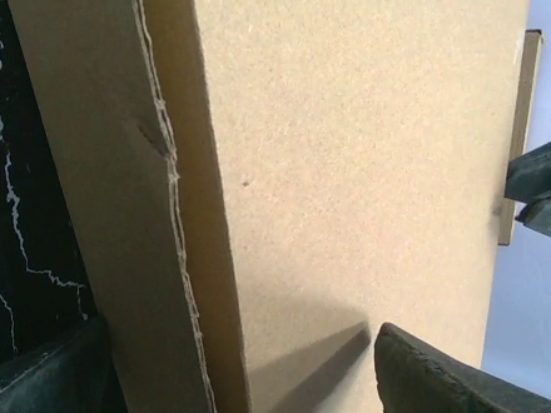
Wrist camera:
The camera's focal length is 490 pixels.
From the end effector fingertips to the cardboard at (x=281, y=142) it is 6.7 centimeters.
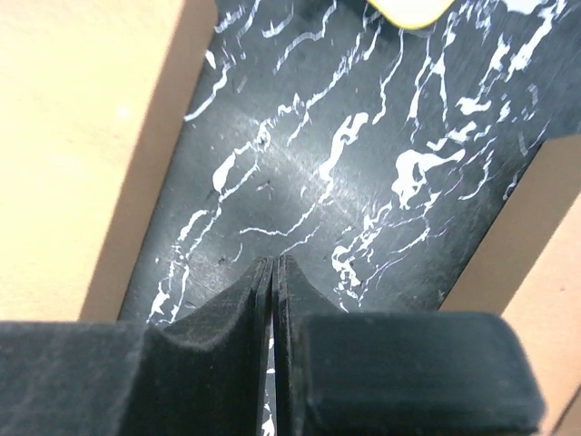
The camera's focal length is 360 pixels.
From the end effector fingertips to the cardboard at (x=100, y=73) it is 12.7 centimeters.
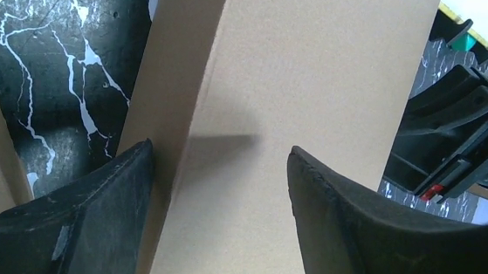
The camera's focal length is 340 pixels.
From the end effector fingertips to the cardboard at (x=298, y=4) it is 7.5 centimeters.
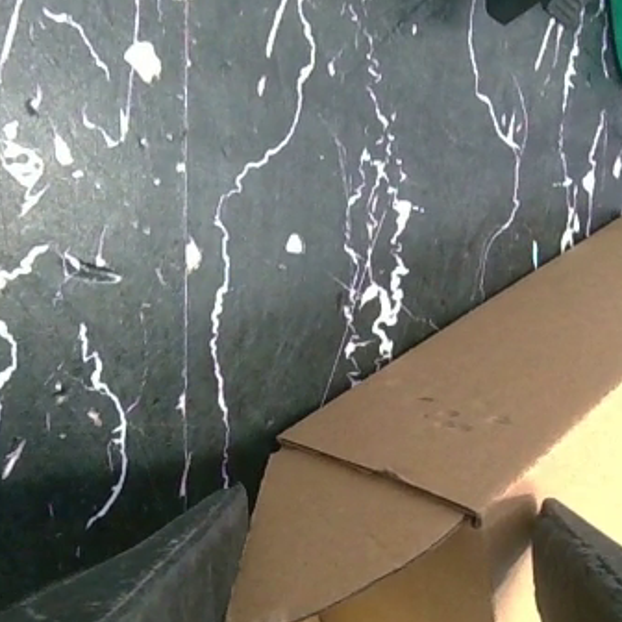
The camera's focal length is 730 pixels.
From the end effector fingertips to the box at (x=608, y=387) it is 5.9 centimeters.
